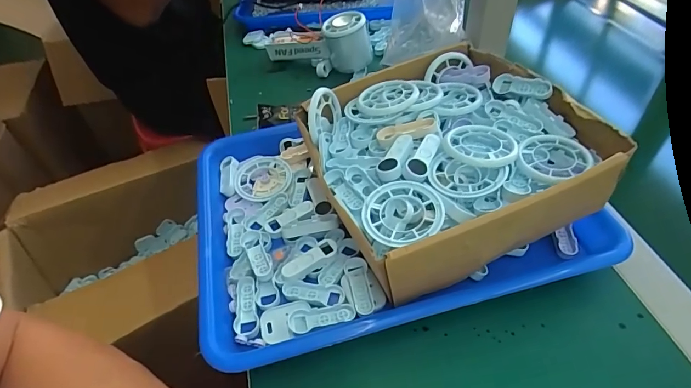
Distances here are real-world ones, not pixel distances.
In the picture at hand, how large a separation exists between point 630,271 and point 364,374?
8.48 inches

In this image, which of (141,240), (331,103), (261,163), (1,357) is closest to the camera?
(1,357)

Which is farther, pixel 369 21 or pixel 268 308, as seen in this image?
pixel 369 21

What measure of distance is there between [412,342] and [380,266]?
0.078 meters

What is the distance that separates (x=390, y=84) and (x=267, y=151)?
153 mm

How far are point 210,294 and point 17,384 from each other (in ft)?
0.416

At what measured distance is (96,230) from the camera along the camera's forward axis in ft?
2.421

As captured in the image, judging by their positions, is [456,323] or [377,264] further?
[456,323]

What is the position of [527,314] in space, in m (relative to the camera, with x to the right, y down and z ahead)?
(0.136, 0.090, 0.306)

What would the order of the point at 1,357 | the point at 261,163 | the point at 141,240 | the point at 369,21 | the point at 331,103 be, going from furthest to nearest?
the point at 141,240 > the point at 369,21 > the point at 261,163 > the point at 331,103 > the point at 1,357

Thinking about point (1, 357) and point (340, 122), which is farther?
point (340, 122)

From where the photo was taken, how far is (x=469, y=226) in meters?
0.262

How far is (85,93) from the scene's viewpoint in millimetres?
1119

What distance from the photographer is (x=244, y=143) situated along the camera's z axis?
44.2 centimetres

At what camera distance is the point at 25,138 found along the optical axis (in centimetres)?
113.8

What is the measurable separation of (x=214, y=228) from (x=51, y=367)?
0.155 m

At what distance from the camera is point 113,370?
0.886 ft

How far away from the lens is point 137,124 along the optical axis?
3.098ft

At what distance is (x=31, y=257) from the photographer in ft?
2.292

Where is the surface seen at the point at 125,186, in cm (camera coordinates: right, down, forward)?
(-40.4, -1.4, 75.2)

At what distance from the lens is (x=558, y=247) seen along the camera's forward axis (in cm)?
33.1

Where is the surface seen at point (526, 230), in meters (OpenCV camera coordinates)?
(0.128, 0.026, 0.289)

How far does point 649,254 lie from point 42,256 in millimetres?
855
